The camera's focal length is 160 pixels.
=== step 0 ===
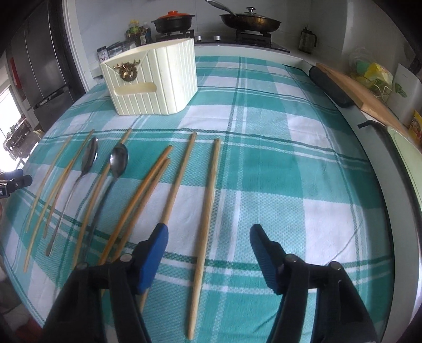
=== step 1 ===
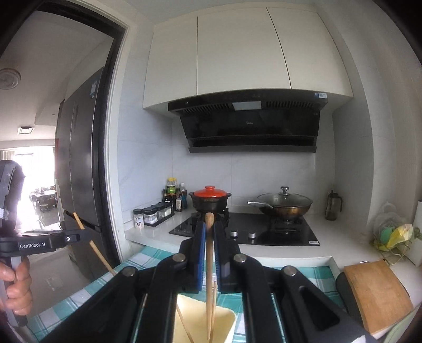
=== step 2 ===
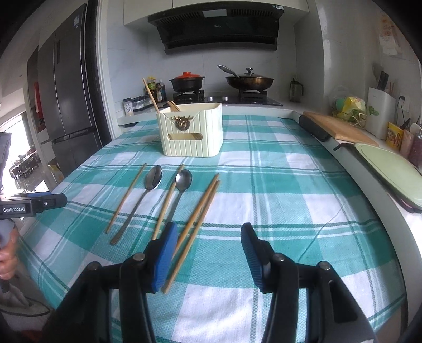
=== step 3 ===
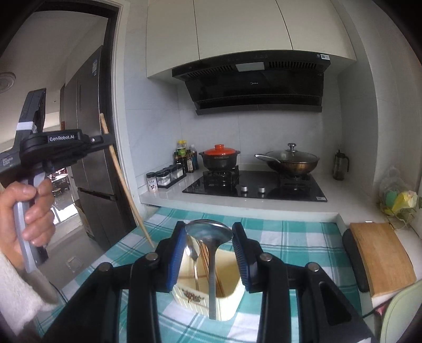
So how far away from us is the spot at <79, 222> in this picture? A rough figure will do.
206 centimeters
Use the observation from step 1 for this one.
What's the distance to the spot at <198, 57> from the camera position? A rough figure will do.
74 centimeters
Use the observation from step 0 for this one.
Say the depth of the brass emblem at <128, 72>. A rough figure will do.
19 centimeters
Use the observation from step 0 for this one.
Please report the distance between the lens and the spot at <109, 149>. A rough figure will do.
23 centimeters
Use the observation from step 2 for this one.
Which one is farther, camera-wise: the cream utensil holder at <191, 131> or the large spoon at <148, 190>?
The cream utensil holder
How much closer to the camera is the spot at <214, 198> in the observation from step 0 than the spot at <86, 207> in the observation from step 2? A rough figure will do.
11 centimeters
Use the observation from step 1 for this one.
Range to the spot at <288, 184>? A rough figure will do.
103 centimeters
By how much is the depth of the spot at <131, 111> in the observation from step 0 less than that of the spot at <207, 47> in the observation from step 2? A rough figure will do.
65 centimeters
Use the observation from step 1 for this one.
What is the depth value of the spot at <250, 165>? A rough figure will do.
111 centimeters
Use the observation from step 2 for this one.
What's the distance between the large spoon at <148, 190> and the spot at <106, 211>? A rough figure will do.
10 centimeters
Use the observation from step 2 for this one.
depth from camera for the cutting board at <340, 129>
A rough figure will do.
38 centimeters
